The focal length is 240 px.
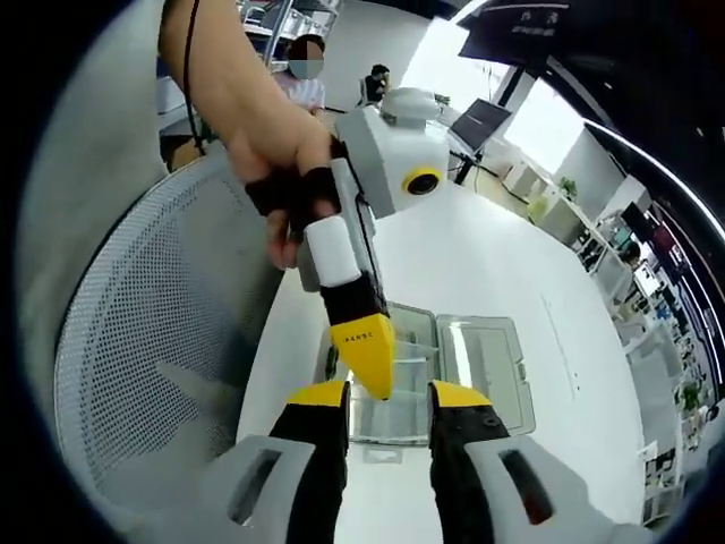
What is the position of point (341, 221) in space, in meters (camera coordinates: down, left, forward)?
(-0.025, 0.019, 0.110)

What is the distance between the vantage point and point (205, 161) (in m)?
0.181

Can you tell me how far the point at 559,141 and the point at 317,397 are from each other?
17.753 feet

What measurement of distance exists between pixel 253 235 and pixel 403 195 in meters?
0.217

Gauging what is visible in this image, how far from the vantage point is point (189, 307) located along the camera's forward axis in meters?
0.183

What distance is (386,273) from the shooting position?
0.380 metres

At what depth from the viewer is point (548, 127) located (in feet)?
10.023

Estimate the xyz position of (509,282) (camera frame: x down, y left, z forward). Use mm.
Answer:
(17, -296, 498)

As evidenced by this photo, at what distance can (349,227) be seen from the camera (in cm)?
11.2

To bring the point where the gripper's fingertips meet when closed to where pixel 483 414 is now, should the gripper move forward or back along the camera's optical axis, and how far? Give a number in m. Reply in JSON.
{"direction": "back", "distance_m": 0.056}

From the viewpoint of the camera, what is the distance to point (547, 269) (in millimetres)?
658

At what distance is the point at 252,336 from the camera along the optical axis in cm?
26.7

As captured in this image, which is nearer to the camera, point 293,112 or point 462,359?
point 293,112

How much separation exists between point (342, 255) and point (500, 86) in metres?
4.533

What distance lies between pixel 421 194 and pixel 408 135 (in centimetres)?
4.8

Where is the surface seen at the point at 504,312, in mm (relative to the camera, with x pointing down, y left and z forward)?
(73, -243, 423)

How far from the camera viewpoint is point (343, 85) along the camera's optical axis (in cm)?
294.3

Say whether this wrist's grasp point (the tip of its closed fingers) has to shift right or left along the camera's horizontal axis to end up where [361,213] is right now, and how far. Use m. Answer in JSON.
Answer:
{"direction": "left", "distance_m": 0.025}

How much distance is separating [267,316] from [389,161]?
0.260m

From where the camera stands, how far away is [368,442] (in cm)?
17.3

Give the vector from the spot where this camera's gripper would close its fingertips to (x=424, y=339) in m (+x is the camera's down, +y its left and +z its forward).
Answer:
(0.025, -0.043, 0.163)

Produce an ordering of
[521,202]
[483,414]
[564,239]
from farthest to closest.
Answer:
[521,202] > [564,239] > [483,414]

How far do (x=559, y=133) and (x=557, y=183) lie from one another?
1068 mm

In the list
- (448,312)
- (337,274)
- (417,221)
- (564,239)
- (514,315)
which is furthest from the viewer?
(564,239)

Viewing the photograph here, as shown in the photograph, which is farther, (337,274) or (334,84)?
(334,84)

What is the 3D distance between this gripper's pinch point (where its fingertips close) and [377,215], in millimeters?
115

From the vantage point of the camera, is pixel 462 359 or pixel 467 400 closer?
pixel 467 400
